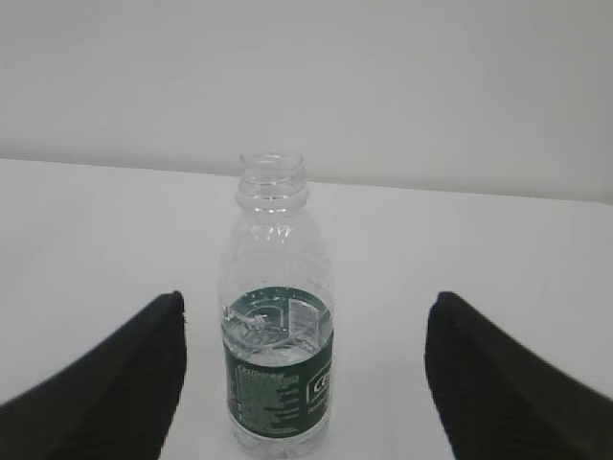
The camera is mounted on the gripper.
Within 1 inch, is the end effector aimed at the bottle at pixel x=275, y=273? no
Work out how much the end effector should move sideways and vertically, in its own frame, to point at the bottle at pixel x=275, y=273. 1.2 centimetres to the left, then 4.7 centimetres down
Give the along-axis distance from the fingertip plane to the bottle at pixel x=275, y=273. 9.4 centimetres
